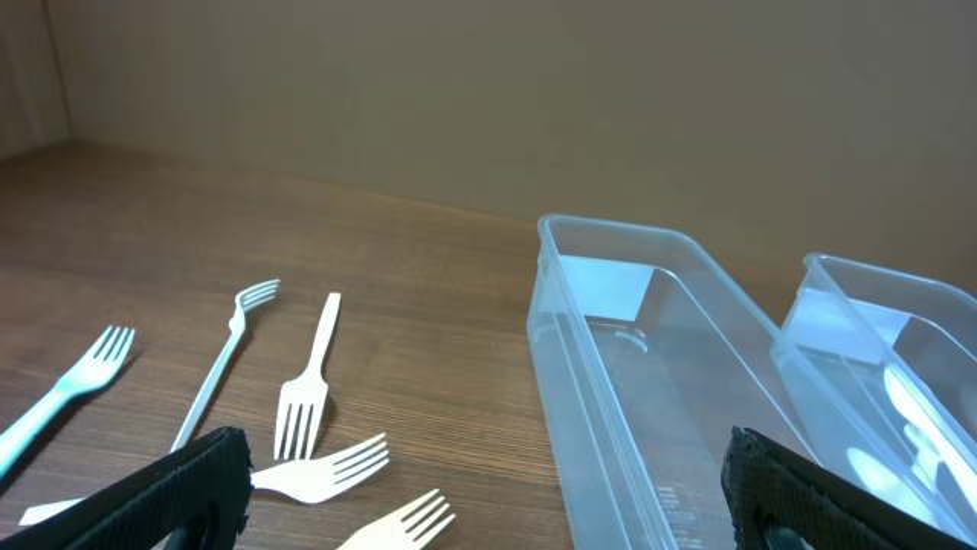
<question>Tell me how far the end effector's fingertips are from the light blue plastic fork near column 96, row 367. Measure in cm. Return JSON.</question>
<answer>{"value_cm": 32.4}</answer>
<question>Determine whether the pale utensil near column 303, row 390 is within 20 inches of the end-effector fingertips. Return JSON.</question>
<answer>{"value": true}</answer>
